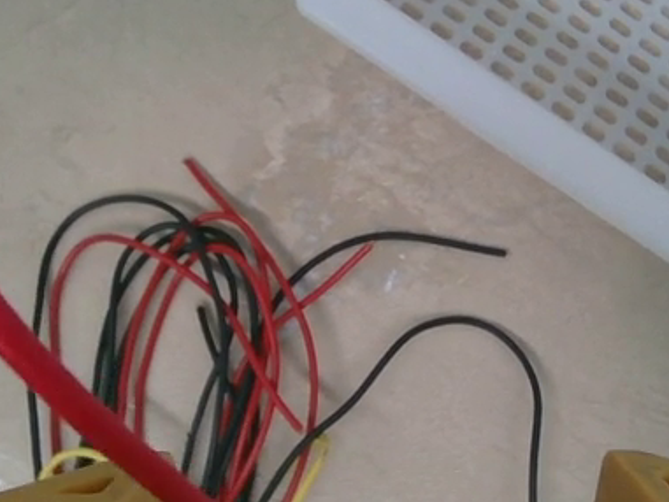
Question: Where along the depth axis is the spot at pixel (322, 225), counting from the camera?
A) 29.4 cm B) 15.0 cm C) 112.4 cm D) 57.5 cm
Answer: A

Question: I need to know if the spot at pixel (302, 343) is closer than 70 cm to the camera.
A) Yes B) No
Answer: A

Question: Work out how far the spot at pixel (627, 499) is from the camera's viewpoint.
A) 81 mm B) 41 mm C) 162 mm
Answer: A

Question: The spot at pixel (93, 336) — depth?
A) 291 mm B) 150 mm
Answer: A

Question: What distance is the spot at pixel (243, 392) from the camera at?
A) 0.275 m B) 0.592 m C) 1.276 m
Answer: A

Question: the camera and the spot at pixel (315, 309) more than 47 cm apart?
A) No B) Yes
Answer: A

